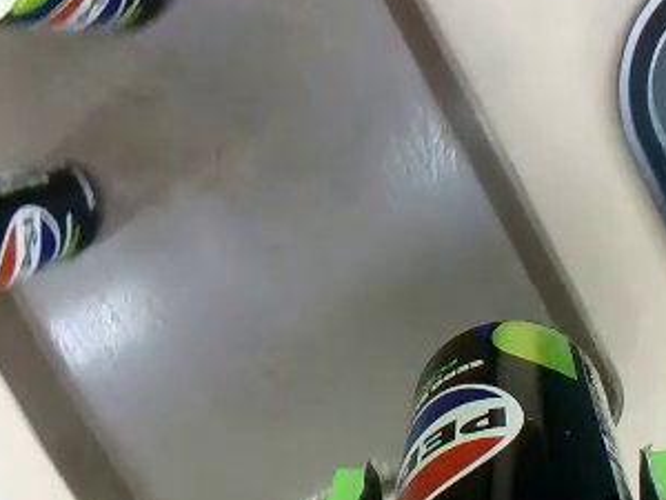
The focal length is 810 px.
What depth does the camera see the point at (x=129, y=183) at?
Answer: 390 mm
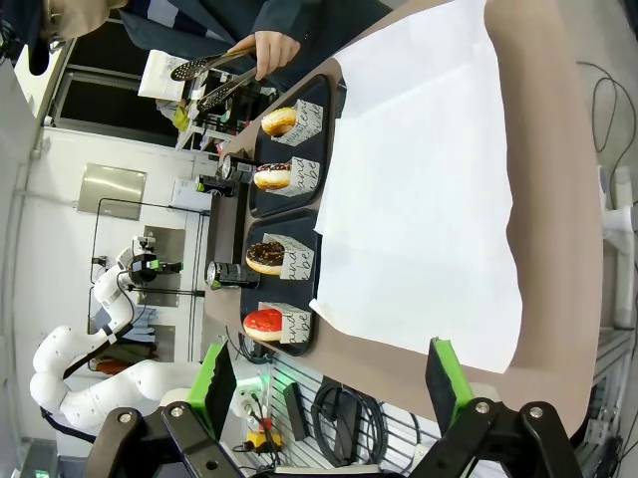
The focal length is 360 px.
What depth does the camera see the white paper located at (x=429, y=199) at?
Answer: 396 mm
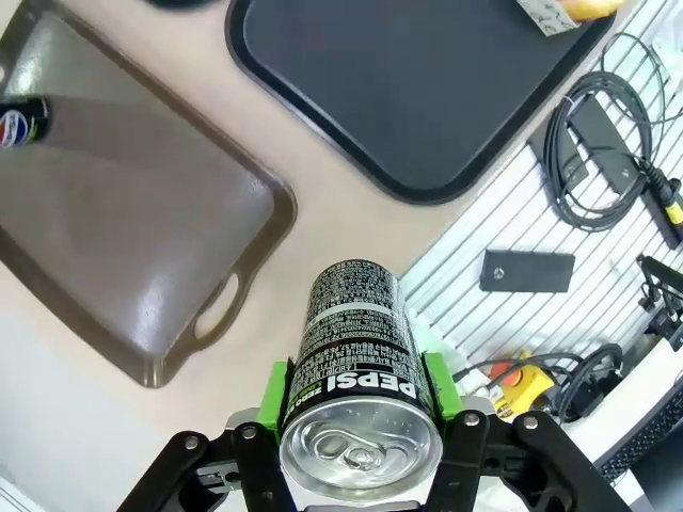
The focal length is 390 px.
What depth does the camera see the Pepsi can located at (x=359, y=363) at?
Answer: 116 mm
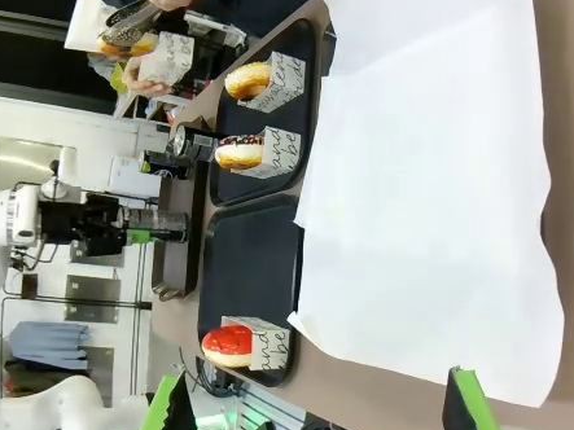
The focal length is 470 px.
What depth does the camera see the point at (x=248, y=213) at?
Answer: 758 mm
